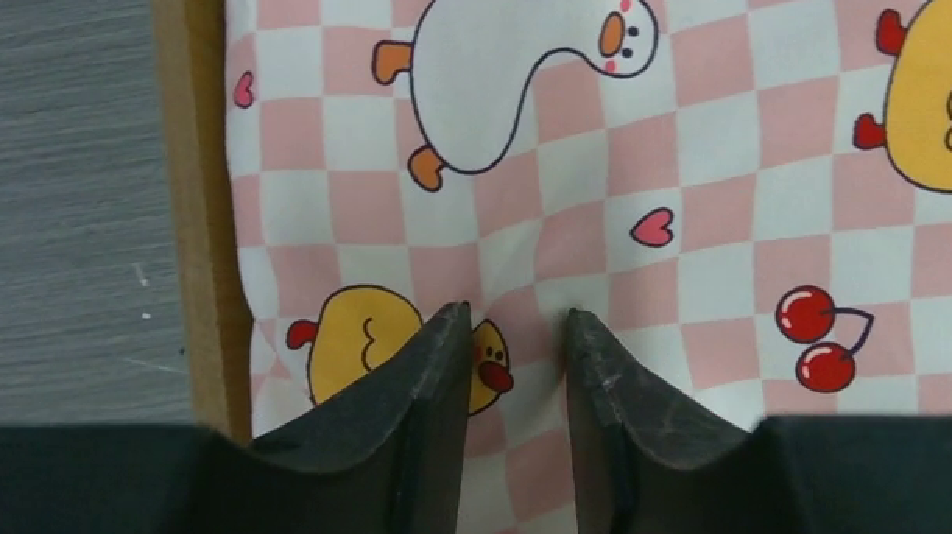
In this wrist-cam shot, is the mattress at column 758, row 108 right of the fingers? Yes
What's the forward offset of the mattress at column 758, row 108 from the fingertips along the tool axis? I'd say 27 mm.
